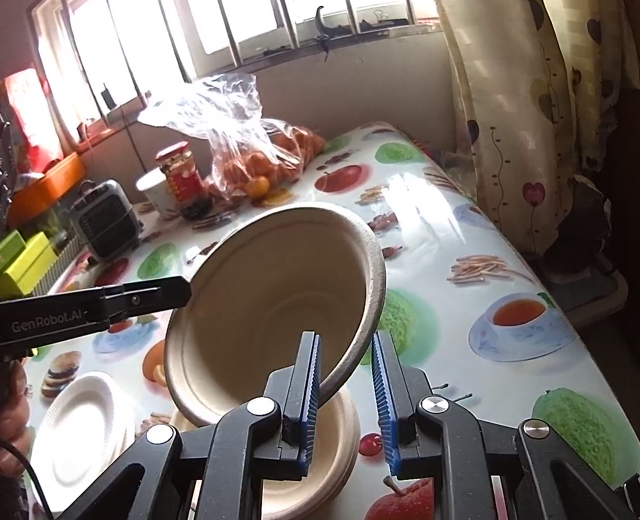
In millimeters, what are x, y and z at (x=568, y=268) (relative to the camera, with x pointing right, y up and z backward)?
(540, -22, -581)

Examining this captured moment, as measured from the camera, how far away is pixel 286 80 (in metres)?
0.674

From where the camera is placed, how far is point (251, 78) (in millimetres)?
558

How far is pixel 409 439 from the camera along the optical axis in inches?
2.86

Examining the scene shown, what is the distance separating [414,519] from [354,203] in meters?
0.388

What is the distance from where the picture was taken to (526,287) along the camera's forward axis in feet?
0.844

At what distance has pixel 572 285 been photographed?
57.8 centimetres

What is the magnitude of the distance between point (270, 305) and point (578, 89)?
0.862m

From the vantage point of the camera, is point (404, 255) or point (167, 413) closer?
point (167, 413)

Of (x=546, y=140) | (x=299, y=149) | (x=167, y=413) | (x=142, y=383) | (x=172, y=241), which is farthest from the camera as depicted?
(x=299, y=149)

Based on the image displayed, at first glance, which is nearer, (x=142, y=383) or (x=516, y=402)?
(x=516, y=402)

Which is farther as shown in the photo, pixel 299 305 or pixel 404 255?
pixel 404 255

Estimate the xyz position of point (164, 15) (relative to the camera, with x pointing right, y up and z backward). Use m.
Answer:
(-0.383, 0.577, -0.574)

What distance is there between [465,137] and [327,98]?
337mm

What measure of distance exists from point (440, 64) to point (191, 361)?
2.565 ft

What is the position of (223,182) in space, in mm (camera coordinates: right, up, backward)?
(-174, 137, -572)

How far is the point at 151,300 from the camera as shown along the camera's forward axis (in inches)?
6.46

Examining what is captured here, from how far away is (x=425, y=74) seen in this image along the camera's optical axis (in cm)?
66.3

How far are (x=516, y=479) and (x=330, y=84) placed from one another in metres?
0.769

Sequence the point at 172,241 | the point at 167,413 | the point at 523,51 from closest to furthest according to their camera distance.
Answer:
1. the point at 167,413
2. the point at 523,51
3. the point at 172,241

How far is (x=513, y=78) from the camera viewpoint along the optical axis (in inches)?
15.66

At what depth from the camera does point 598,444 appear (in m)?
0.137

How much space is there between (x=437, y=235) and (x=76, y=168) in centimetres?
92.5
